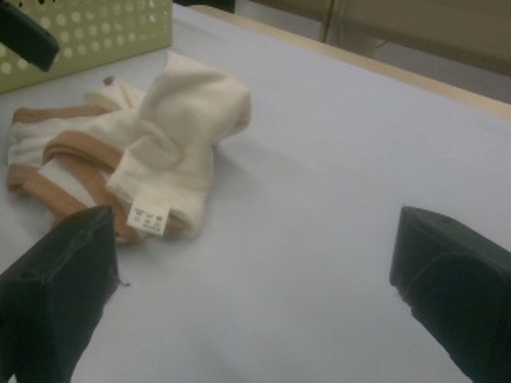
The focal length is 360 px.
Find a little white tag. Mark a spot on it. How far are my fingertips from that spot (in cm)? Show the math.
Where the fingertips would meet: at (249, 221), depth: about 11.2 cm
Little white tag: at (148, 213), depth: about 19.6 cm
Ahead = object depth - fingertip depth = 19.6 - 11.2 = 8.4 cm
Right of the fingertips: about -4.8 cm
Down from the fingertips: about 0.1 cm
Straight-line distance = sqrt(ahead^2 + right^2 + down^2) = sqrt(8.4^2 + (-4.8)^2 + 0.1^2) = 9.7 cm
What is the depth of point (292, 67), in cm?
40.8
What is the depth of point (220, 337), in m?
0.17
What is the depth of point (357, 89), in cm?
37.2
